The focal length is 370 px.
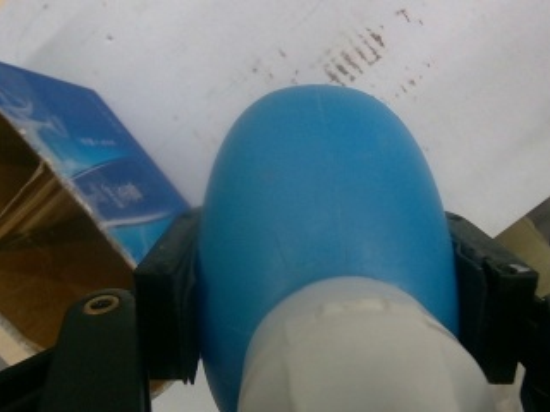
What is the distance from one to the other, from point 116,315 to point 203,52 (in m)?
0.35

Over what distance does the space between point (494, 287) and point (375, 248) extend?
25 mm

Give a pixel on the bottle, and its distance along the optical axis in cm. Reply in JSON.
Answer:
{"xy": [320, 213], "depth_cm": 7.3}

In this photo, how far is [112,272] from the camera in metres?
0.37

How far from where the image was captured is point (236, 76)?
0.38m

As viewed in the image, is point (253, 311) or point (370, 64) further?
point (370, 64)

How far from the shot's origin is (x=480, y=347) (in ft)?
0.25

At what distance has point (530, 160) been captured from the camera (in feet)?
1.24

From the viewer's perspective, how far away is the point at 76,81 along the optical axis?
0.38m

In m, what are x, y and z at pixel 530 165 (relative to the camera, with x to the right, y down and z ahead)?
(0.263, -0.042, 0.377)

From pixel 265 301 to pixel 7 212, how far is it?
0.25 meters

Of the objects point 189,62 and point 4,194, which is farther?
point 189,62

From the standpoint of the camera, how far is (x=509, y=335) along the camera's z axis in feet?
0.24

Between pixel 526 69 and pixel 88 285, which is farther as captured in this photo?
pixel 526 69

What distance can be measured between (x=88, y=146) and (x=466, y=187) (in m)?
0.36

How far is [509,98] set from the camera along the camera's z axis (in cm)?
36.7

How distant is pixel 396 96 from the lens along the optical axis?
0.37m

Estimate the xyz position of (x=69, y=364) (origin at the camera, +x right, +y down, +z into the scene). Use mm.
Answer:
(-30, 24, 55)
